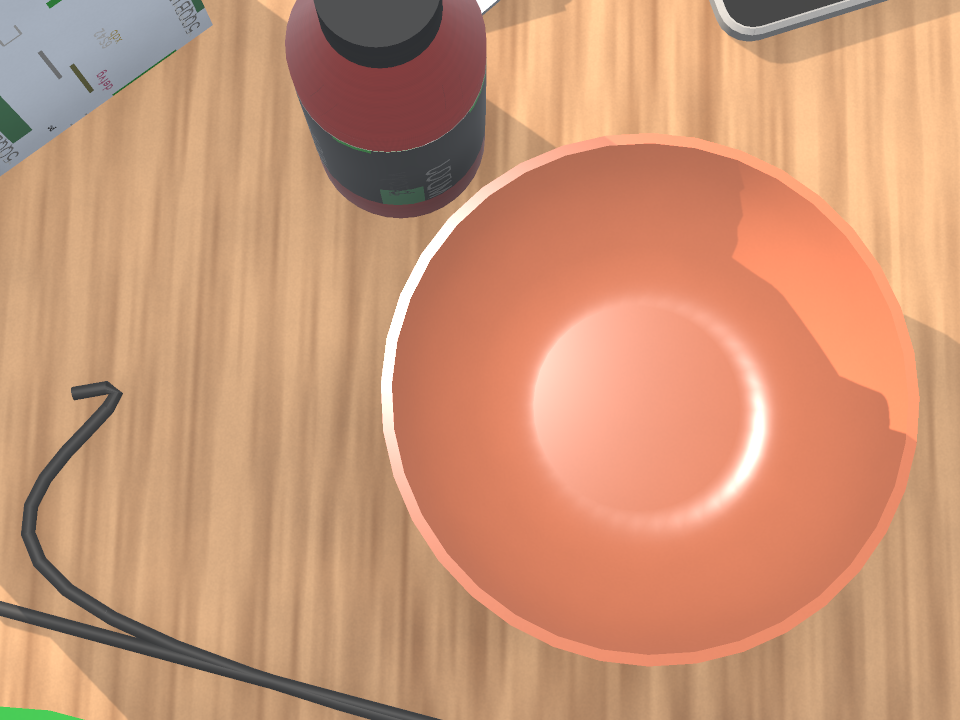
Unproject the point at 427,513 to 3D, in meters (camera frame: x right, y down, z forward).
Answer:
(-0.014, 0.041, 0.379)

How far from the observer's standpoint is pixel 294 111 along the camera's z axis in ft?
1.42

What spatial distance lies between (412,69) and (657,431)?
0.445 feet

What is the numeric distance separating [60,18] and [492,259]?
135 mm

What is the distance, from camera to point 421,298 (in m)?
0.39

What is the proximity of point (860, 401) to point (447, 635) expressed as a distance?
13.5 centimetres

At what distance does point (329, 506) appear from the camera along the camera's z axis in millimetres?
413

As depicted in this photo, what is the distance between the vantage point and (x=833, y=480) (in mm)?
396

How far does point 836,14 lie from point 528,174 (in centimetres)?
11.9

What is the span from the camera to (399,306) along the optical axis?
38.6cm

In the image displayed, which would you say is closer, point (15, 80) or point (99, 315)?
point (15, 80)

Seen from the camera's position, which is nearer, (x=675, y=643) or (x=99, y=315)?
(x=675, y=643)

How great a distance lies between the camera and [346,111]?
0.35 metres

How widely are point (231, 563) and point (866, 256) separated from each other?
0.20m

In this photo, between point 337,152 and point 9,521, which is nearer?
point 337,152

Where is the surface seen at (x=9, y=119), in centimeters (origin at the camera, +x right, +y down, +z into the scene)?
(-13.5, -6.9, 40.3)

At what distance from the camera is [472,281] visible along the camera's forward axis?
0.40 metres

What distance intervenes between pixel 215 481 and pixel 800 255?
182mm

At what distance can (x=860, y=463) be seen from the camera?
39.2cm

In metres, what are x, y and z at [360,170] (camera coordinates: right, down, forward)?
(-0.033, -0.052, 0.384)

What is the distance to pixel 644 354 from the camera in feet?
1.37
